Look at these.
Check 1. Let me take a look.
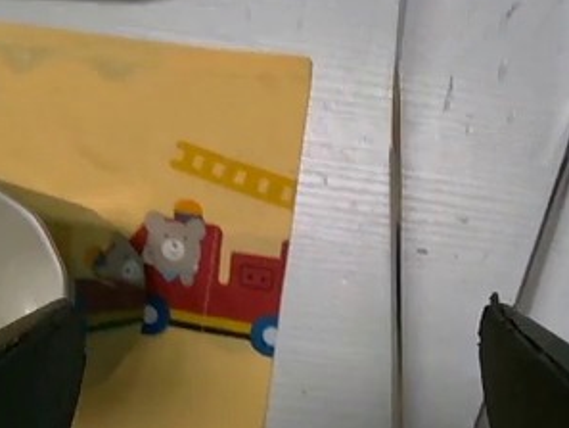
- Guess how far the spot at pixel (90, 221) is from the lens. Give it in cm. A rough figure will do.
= 29
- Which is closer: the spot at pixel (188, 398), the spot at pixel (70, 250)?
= spot at pixel (70, 250)
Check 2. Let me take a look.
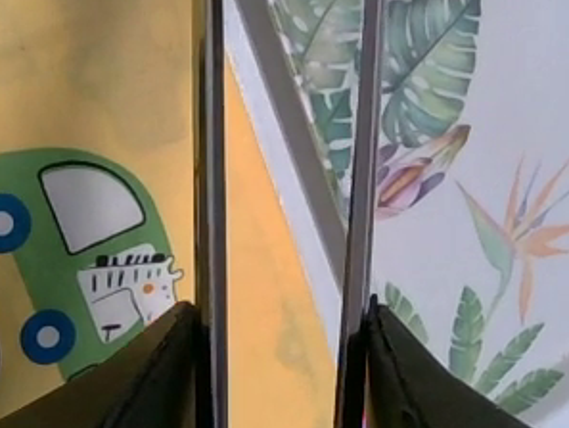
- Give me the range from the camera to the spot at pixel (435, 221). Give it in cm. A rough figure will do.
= 31
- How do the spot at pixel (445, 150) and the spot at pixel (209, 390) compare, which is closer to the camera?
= spot at pixel (209, 390)
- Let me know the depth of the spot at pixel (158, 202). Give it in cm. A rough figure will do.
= 27
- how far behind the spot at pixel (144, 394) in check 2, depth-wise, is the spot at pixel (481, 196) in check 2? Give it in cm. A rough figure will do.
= 22
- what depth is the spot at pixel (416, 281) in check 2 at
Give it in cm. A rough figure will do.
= 32
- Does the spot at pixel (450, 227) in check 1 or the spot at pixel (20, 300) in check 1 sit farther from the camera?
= spot at pixel (450, 227) in check 1
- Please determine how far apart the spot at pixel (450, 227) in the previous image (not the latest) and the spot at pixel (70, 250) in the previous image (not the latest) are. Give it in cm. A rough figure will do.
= 16
